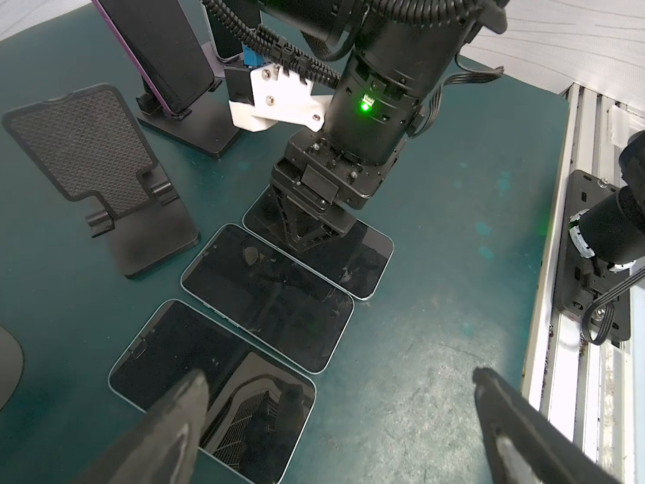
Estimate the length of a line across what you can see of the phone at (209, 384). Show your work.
Real span ~ 14.8 cm
Endpoints: (136, 336), (297, 442)
Apparent span = sqrt((297 - 136)**2 + (442 - 336)**2) = 193 px
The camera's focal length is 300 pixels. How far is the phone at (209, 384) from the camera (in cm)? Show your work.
Distance from the camera = focal length * real span / apparent span = 300 * 14.8 / 193 = 23.0 cm
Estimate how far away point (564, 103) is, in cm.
47.5
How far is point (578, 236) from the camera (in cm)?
32.2
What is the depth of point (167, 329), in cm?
24.3
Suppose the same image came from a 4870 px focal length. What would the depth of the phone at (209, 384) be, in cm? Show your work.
Distance from the camera = focal length * real span / apparent span = 4870 * 14.8 / 193 = 373.5 cm
